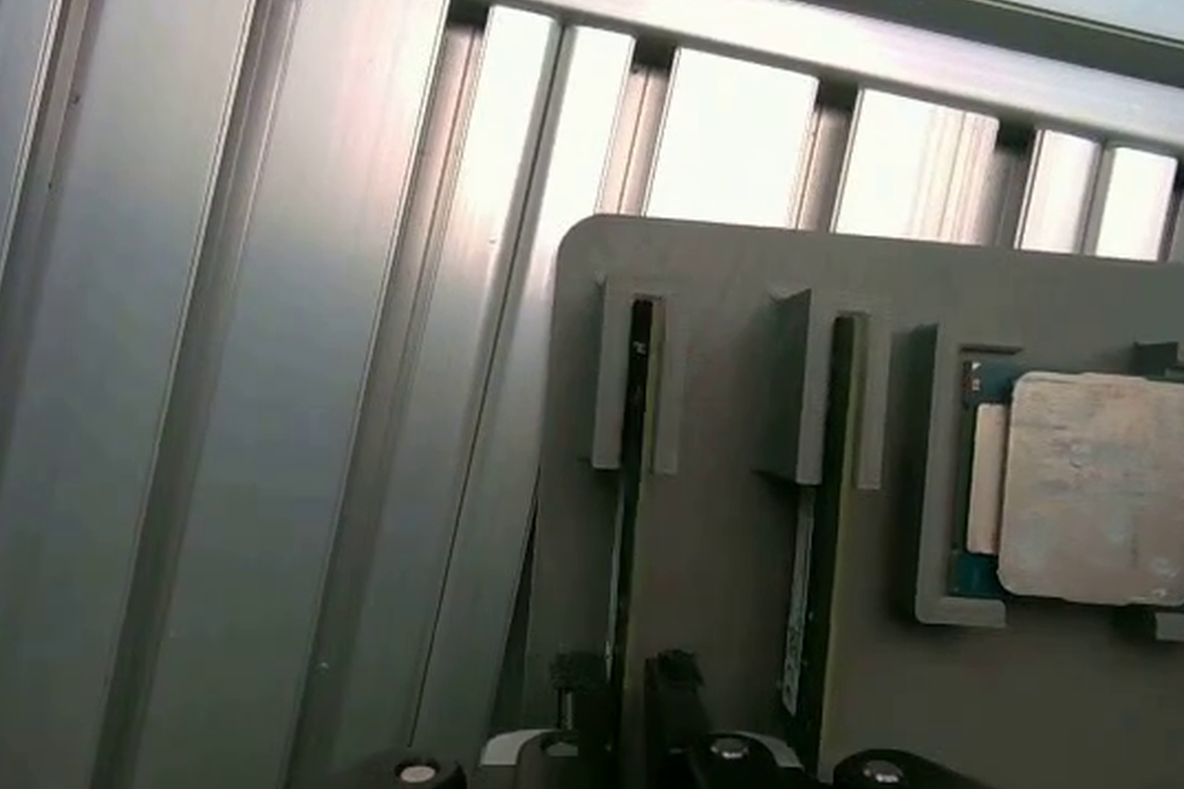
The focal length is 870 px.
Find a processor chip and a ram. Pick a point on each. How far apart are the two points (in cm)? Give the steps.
Processor chip: pixel (1107, 485), depth ≈ 16.2 cm
Ram: pixel (625, 534), depth ≈ 15.9 cm
Gap in the image plane ≈ 9.2 cm
Depth gap = 16.2 − 15.9 = 0.3 cm
Straight-line distance = √(gap in the image plane² + depth gap²) = √(9.2² + 0.3²) = 9.2 cm
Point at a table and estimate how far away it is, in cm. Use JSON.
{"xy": [199, 397], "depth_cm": 18.3}
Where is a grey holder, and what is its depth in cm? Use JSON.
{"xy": [728, 622], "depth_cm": 17.4}
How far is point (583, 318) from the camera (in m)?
0.17
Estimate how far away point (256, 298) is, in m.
0.18
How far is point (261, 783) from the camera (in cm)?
18.3
